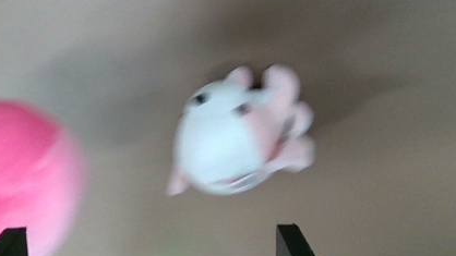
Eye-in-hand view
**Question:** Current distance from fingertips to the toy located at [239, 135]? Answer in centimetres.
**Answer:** 24.2

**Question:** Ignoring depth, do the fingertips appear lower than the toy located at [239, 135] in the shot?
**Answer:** yes

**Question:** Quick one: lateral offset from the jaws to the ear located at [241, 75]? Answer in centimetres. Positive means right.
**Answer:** 8.9

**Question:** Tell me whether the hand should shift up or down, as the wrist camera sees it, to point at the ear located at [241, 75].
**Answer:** up

